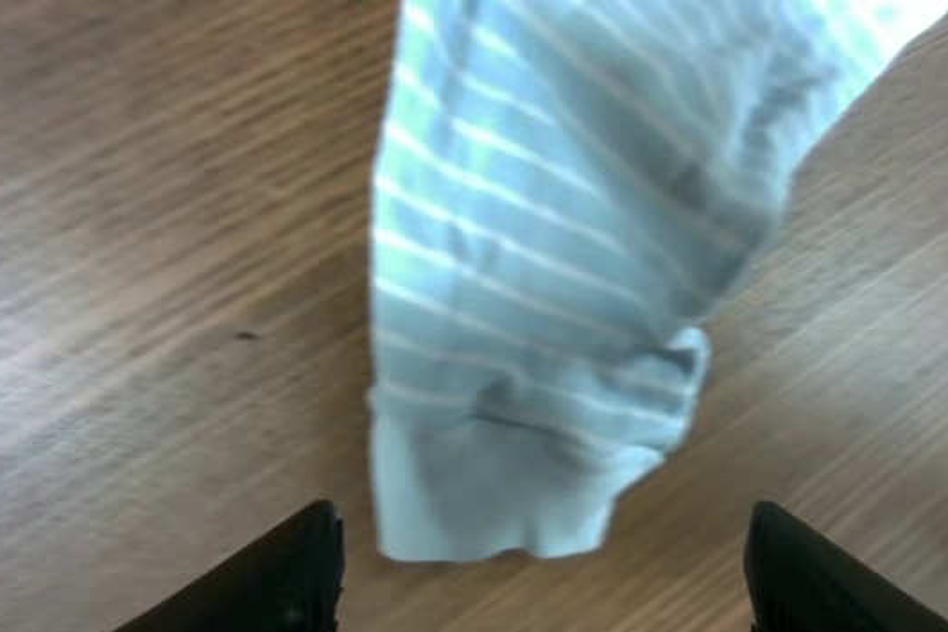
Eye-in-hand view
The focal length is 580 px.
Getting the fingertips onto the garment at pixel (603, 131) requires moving 0.014 meters to the right, 0.052 meters up and 0.074 meters forward.
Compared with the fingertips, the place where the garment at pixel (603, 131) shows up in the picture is higher.
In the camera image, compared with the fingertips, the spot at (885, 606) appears lower.
